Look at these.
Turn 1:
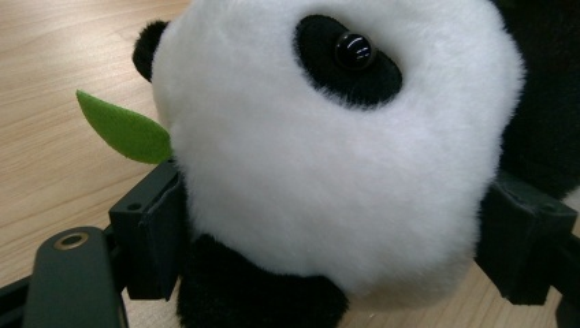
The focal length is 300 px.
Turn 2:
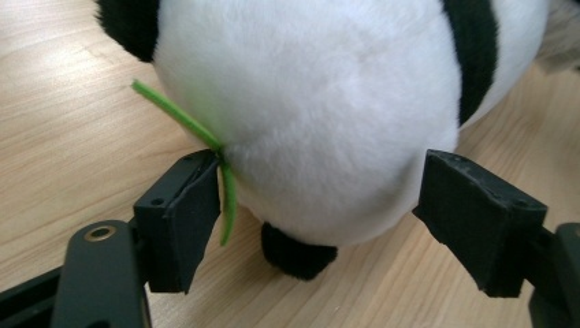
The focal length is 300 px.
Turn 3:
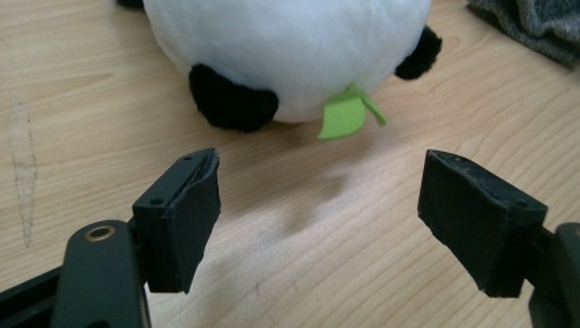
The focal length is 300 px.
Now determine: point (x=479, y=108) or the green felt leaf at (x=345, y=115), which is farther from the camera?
point (x=479, y=108)

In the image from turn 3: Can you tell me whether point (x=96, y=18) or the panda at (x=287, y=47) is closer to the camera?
panda at (x=287, y=47)

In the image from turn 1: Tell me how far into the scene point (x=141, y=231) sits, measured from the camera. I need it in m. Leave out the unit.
0.07

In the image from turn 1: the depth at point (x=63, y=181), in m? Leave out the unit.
0.13

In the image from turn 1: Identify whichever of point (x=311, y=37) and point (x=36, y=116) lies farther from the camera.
point (x=36, y=116)

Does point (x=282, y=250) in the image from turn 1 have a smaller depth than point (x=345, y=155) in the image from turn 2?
Yes.

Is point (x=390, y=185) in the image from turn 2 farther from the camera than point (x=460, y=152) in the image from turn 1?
Yes.

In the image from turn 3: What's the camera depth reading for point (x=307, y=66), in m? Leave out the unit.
0.12

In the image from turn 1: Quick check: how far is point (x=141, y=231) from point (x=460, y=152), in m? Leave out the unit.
0.08

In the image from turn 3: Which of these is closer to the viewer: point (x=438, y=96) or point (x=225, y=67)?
point (x=225, y=67)

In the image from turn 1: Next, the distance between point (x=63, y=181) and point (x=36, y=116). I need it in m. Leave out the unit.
0.05

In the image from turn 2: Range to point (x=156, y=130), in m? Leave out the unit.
0.18

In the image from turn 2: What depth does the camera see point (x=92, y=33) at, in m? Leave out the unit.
0.22

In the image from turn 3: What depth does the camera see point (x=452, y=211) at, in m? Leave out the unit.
0.08

